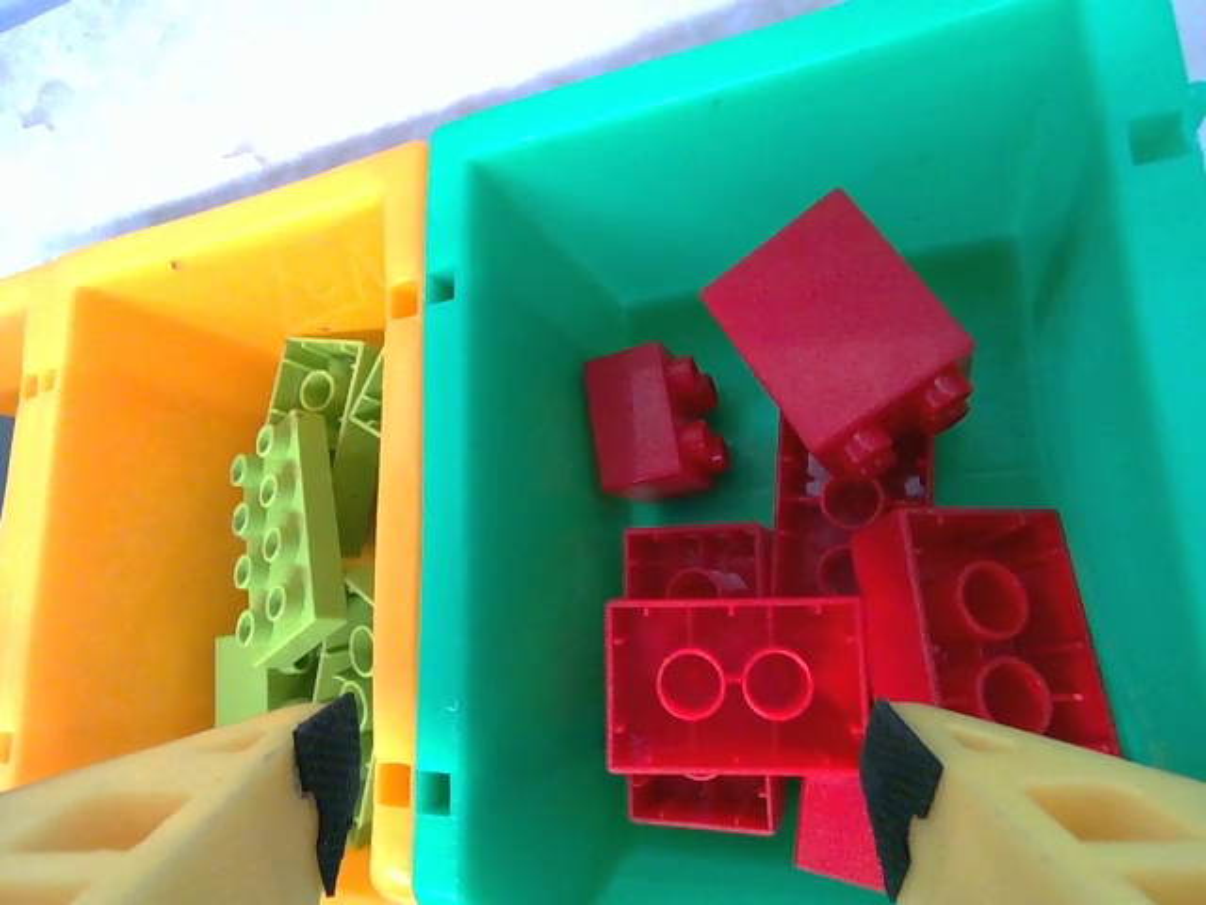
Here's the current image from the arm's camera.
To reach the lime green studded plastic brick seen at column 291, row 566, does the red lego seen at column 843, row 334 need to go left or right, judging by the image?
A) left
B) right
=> A) left
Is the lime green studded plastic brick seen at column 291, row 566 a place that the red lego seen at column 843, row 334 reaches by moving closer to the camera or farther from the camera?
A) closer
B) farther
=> B) farther
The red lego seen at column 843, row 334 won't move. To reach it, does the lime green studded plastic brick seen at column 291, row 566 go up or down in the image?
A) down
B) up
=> B) up
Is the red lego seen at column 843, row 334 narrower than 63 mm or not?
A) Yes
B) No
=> A) Yes
